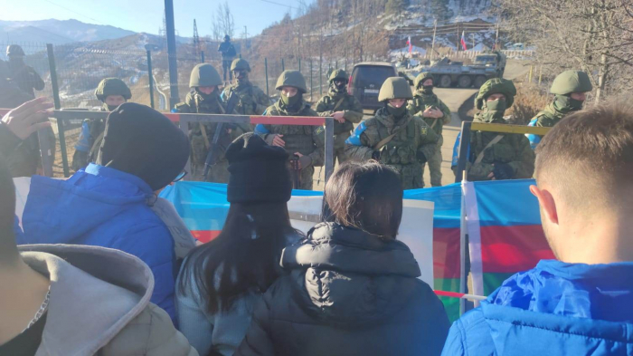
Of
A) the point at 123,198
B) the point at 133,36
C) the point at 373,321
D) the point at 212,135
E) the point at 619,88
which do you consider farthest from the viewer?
the point at 133,36

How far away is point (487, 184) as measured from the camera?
10.0 feet

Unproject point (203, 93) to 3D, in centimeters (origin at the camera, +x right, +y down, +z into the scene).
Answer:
(-166, -124, 620)

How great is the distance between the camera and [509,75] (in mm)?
27391

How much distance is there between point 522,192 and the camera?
301 cm

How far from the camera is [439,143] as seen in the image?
5668 mm

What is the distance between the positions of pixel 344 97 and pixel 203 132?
293 cm

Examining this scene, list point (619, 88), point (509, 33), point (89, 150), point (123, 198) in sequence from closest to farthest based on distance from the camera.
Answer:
1. point (123, 198)
2. point (89, 150)
3. point (619, 88)
4. point (509, 33)

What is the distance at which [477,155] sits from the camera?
481 cm

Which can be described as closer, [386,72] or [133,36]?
[386,72]

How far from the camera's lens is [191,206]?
11.3ft

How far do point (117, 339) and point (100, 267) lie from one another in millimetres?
233

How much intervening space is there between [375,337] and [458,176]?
243 centimetres

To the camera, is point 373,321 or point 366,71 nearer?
point 373,321

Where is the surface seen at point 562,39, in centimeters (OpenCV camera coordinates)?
(549, -309, 937)

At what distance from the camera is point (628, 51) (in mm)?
6844

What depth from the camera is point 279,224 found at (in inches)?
63.1

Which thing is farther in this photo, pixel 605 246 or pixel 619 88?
pixel 619 88

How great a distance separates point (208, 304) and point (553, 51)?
1141cm

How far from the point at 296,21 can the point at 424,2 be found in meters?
25.6

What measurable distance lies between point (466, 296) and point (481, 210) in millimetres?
802

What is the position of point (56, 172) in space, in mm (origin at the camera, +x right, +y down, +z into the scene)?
(-4849, -101, 7820)

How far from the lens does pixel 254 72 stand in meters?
28.1
